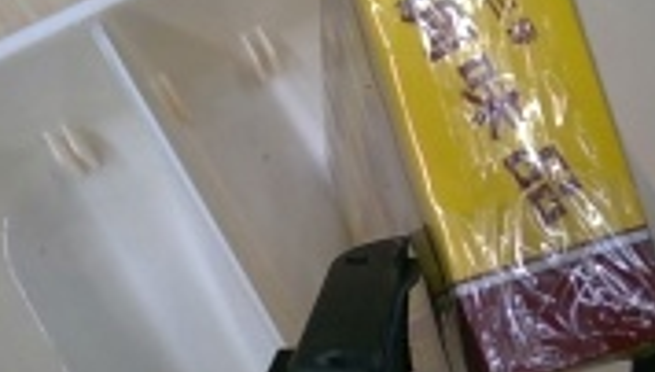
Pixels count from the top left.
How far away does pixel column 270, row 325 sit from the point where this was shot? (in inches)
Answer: 7.4 in
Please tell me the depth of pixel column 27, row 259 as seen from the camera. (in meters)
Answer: 0.202 m
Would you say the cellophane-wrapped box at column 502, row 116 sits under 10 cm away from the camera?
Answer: yes
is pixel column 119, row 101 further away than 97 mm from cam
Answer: yes
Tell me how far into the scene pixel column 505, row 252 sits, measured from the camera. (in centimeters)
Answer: 7.7 cm
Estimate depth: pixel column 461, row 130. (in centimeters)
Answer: 8.0 cm
